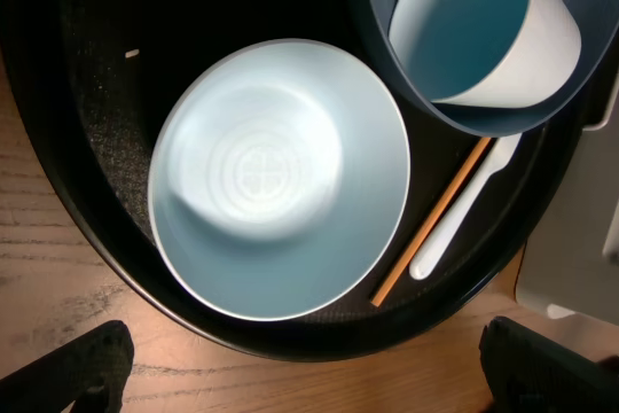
For someone behind the camera facing the same way, is the wooden chopstick near (479,149) on their right-hand side?
A: yes
B: no
Answer: A
As seen from the camera, a string stretched from the wooden chopstick near (479,149) to the gripper would run in which direction, left or right?
A: right
B: left
Answer: B
